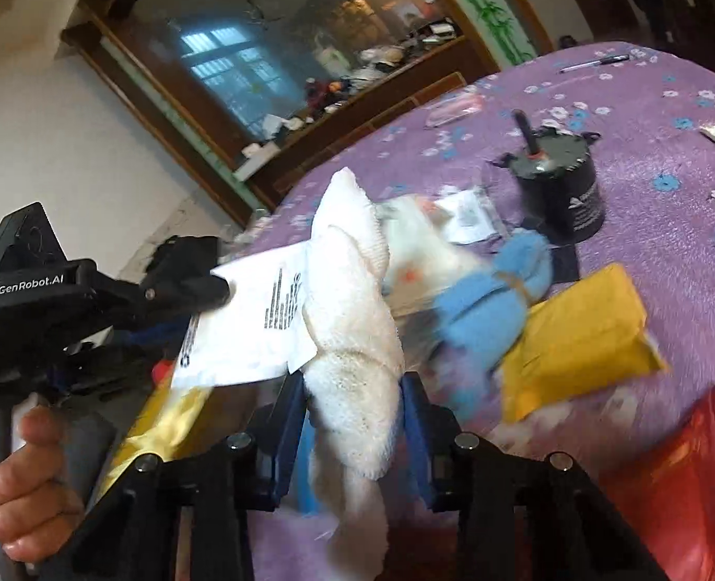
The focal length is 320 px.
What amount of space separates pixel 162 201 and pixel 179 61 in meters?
0.795

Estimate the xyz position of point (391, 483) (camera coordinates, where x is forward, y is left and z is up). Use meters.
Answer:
(0.140, -0.018, -0.096)

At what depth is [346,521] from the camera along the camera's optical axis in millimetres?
88

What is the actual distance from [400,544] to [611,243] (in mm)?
199

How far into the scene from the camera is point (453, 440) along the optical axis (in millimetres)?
75

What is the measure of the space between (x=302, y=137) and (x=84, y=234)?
113.0 cm

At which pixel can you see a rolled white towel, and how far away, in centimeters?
(351, 309), 11.9 centimeters

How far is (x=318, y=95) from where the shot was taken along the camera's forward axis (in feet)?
3.681

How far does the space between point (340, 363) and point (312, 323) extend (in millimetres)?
19

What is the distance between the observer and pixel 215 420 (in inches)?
9.02

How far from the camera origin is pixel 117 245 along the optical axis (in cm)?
124.6

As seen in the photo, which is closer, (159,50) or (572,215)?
(572,215)

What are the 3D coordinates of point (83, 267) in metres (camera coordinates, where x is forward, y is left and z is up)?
(0.093, 0.107, 0.010)

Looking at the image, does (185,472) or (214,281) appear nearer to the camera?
(185,472)

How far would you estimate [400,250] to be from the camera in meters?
0.201

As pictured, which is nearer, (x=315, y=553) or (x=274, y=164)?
(x=315, y=553)

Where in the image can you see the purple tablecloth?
(670,115)

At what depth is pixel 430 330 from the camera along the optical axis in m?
0.179

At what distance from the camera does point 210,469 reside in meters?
0.061
